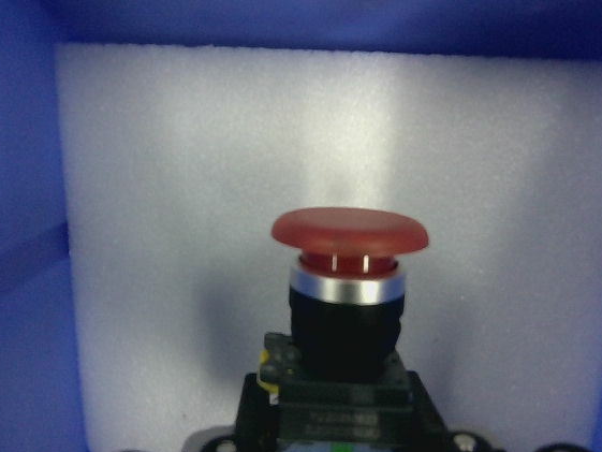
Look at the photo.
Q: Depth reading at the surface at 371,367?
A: 5.1 in
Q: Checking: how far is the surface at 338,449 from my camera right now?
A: 4.8 in
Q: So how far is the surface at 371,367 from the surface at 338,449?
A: 0.8 in
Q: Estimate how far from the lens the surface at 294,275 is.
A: 5.2 in
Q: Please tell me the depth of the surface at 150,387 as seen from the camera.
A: 6.6 in
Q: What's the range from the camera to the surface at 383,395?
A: 4.8 in
